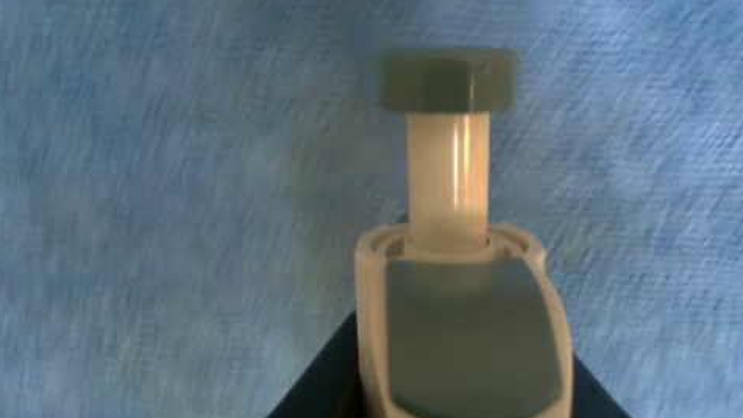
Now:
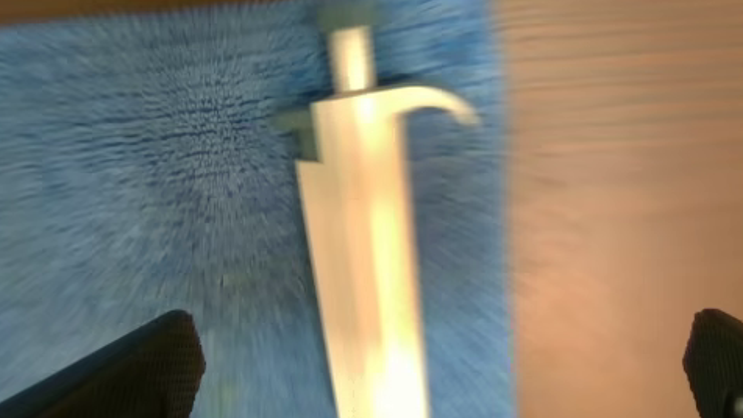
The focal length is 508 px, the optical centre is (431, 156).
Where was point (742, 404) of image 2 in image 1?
on the gripper
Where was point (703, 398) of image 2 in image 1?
on the gripper
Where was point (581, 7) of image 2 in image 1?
out of view
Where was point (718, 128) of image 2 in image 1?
out of view
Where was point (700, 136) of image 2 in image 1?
out of view
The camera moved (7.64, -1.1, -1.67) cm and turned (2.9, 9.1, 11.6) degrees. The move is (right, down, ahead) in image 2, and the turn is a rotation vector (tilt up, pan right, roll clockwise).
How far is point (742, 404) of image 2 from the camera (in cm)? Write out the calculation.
In image 1: it moves with the camera, so can't triangulate
Estimated depth: about 7.5 cm
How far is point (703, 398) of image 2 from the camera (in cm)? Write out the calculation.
In image 1: it moves with the camera, so can't triangulate
Estimated depth: about 8.6 cm
